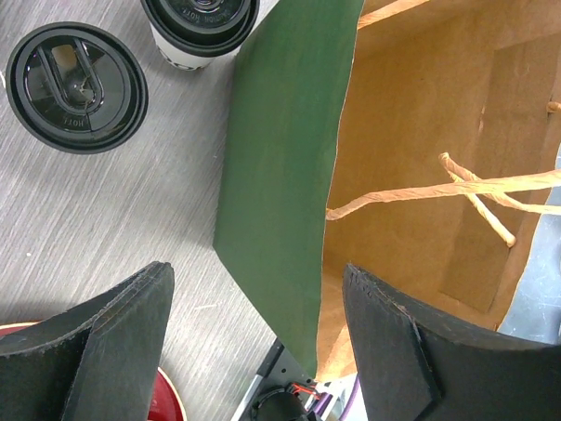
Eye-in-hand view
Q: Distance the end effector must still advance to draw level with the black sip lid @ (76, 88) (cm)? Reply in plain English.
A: Approx. 14.5 centimeters.
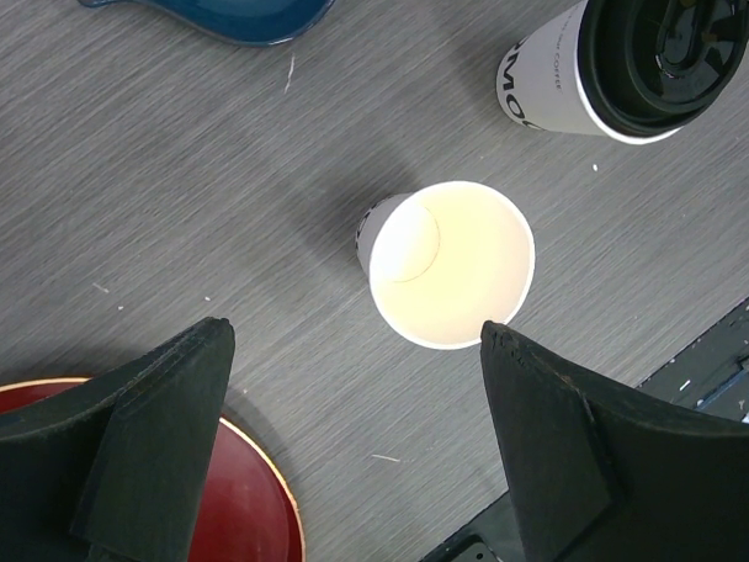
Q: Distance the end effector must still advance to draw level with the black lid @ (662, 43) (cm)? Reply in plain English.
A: Approx. 13.7 centimeters.
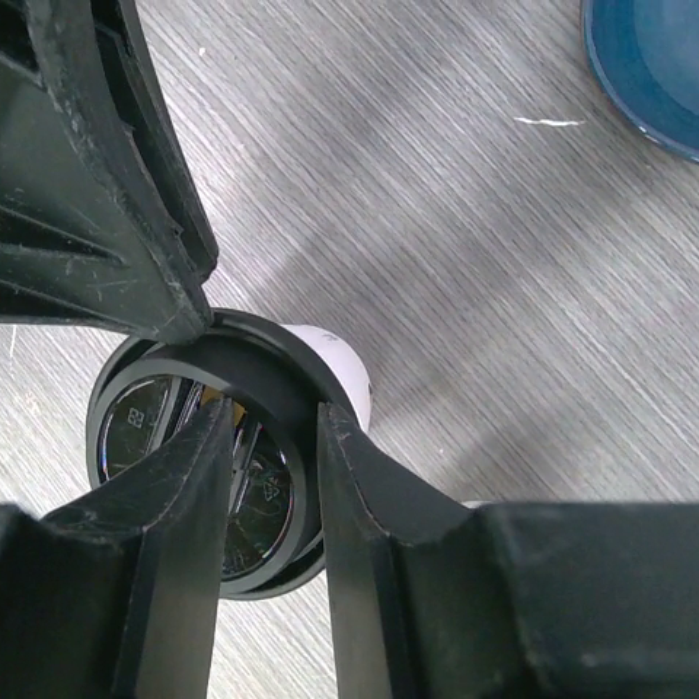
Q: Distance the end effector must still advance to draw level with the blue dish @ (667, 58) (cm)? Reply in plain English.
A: Approx. 13.0 centimeters.
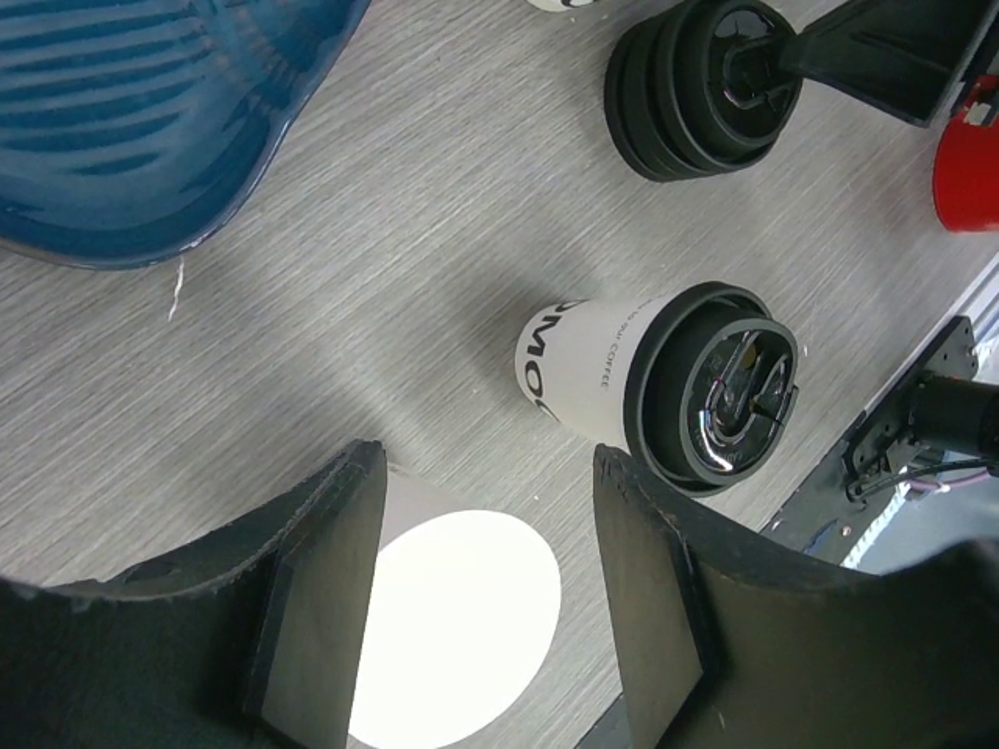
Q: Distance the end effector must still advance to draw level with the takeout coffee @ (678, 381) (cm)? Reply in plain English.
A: Approx. 6.1 centimeters.
